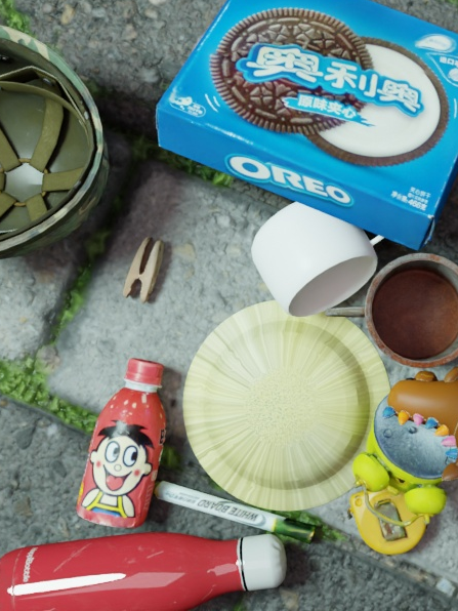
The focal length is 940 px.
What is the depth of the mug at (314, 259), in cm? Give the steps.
Opposite edges: (274, 299), (362, 229)
Real size ~ 9.4 cm
Size in the image = sqrt((362 - 274)**2 + (299 - 229)**2) = 112 px
Distance = focal length * real size / size in the image = 940 * 9.4 / 112 = 78.9 cm
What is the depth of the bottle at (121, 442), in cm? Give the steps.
Opposite edges: (147, 360), (109, 526)
Real size ~ 14.6 cm
Size in the image = sqrt((147 - 109)**2 + (526 - 360)**2) = 170 px
Distance = focal length * real size / size in the image = 940 * 14.6 / 170 = 80.7 cm
